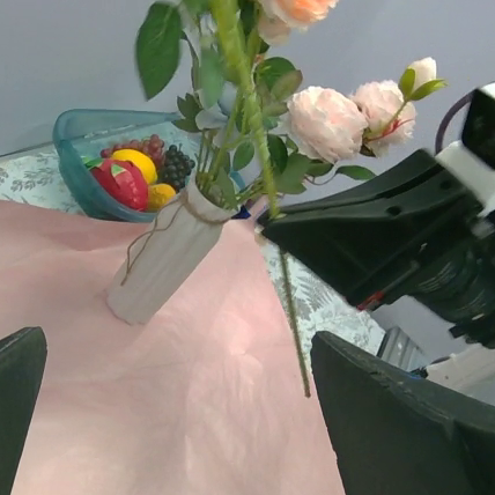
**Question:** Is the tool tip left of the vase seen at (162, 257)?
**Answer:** nope

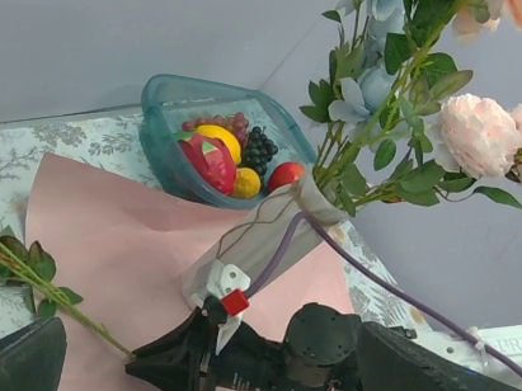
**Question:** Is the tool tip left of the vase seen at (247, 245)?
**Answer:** yep

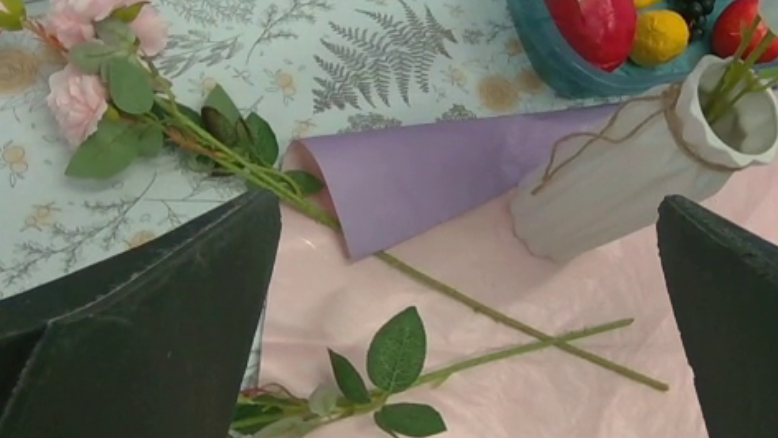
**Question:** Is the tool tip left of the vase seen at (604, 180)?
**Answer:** yep

